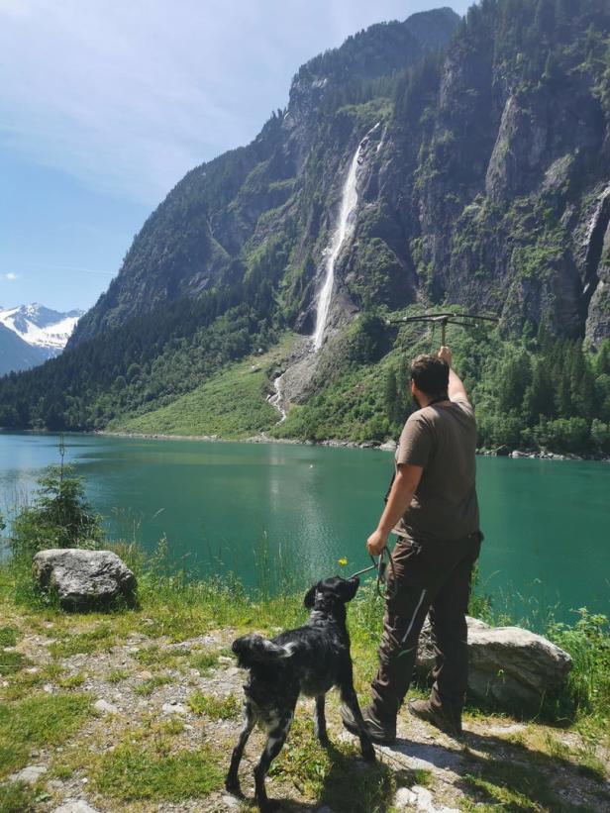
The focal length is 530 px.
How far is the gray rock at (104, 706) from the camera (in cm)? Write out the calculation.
Opposite edges: (95, 701), (117, 713)
True size ≈ 23.9 cm
Size in the image = √((117 − 95)² + (713 − 701)²) = 25 px
Depth = focal length × true size / size in the image = 530 × 23.9 / 25 = 506.7 cm
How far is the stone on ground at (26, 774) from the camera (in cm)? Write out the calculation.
Opposite edges: (12, 782), (42, 764)
True size ≈ 26.5 cm
Size in the image = √((42 − 12)² + (782 − 764)²) = 35 px
Depth = focal length × true size / size in the image = 530 × 26.5 / 35 = 401.3 cm
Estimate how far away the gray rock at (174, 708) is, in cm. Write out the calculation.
Opposite edges: (161, 708), (187, 709)
True size ≈ 25.2 cm
Size in the image = √((187 − 161)² + (709 − 708)²) = 26 px
Depth = focal length × true size / size in the image = 530 × 25.2 / 26 = 513.7 cm
